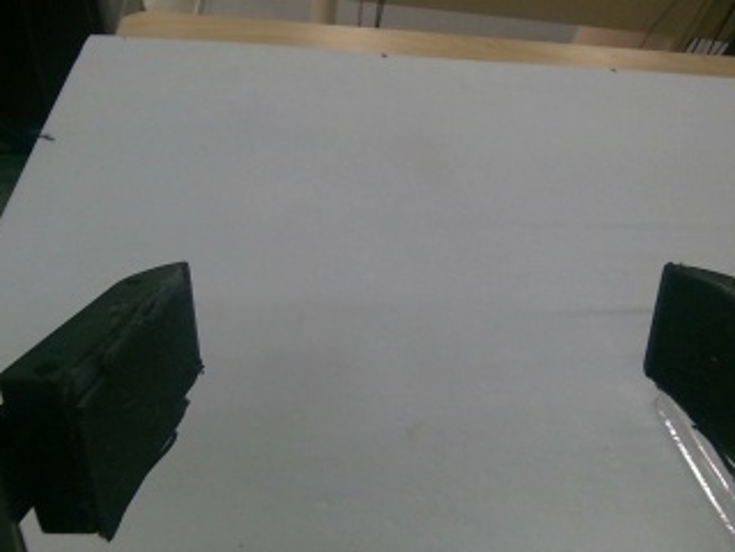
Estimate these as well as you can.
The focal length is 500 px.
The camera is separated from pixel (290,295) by 0.20 metres.
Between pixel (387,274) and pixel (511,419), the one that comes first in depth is pixel (511,419).
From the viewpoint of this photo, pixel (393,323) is 0.20 metres away.
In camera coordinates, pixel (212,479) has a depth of 0.15 metres.
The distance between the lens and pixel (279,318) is 0.19 metres.
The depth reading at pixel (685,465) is 0.17 metres.
